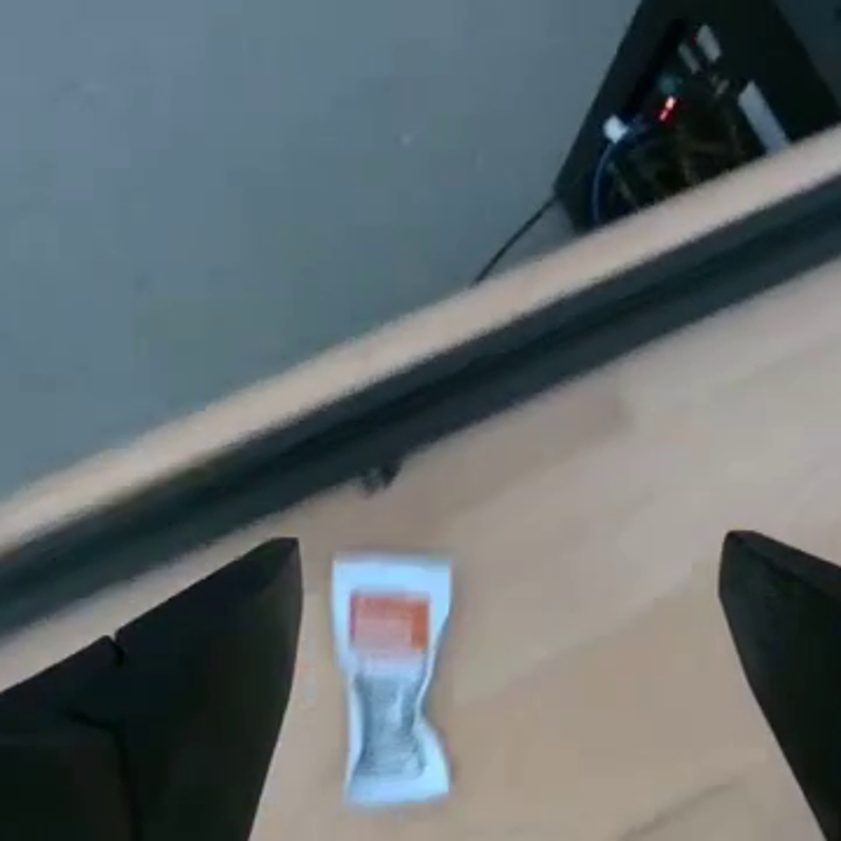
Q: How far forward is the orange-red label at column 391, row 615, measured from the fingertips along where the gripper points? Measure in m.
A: In the pointing direction, the distance still to close between the jaws and the orange-red label at column 391, row 615 is 0.075 meters.
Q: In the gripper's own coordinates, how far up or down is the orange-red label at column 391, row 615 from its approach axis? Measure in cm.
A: The up/down move of the end effector in its own frame that lines it up with the orange-red label at column 391, row 615 is 5.9 centimeters down.
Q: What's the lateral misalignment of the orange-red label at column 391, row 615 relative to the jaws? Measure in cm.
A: The TCP must translate sideways to align with the orange-red label at column 391, row 615, by 2.2 centimeters left.
